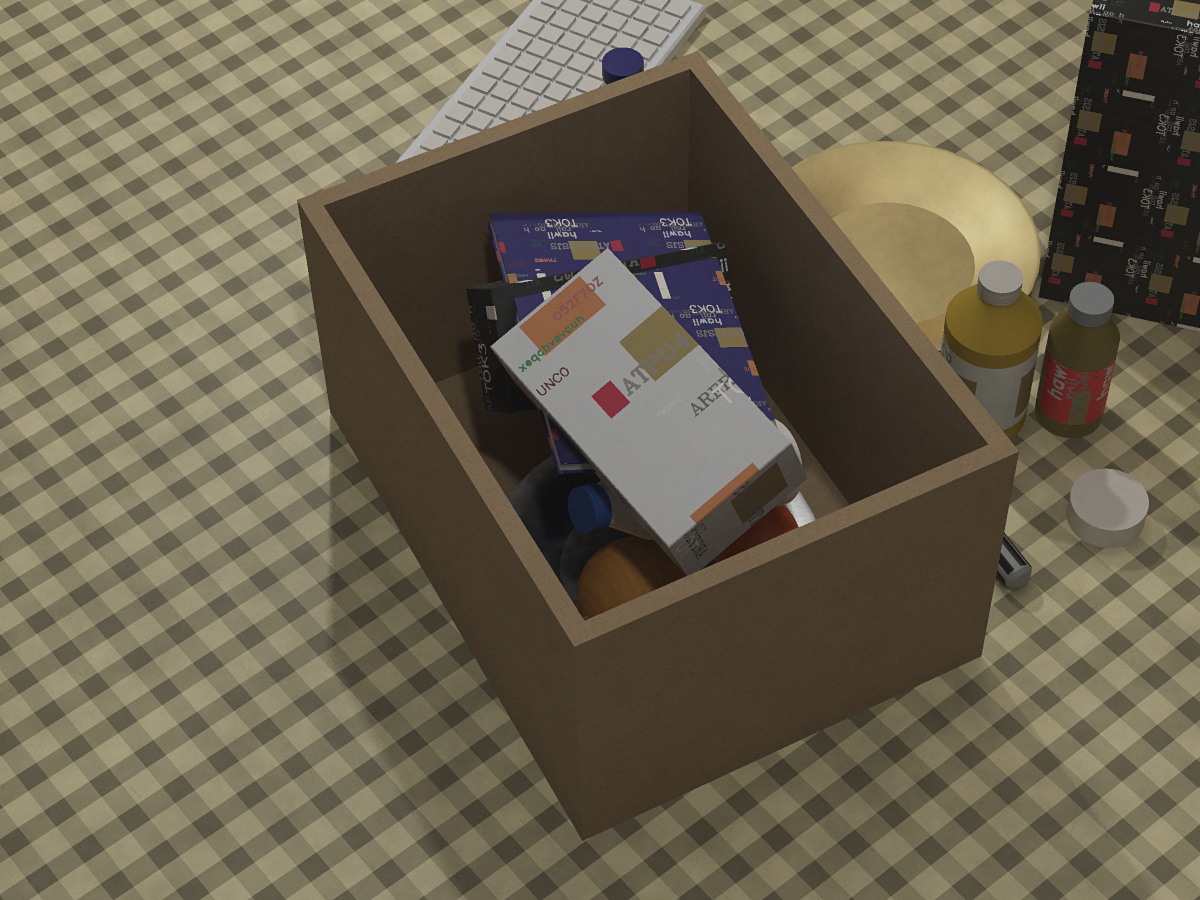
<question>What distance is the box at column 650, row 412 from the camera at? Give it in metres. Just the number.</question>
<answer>1.53</answer>
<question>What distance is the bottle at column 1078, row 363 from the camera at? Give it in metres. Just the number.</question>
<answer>1.74</answer>
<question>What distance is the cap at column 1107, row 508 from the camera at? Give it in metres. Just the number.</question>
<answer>1.73</answer>
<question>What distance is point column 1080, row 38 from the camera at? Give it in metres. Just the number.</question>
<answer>2.06</answer>
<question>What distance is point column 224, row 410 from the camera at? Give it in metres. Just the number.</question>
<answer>1.83</answer>
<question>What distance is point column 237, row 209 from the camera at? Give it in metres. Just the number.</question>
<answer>1.95</answer>
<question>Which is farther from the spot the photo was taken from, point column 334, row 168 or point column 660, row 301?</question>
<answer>point column 334, row 168</answer>
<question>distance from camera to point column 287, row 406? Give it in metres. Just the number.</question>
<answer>1.83</answer>
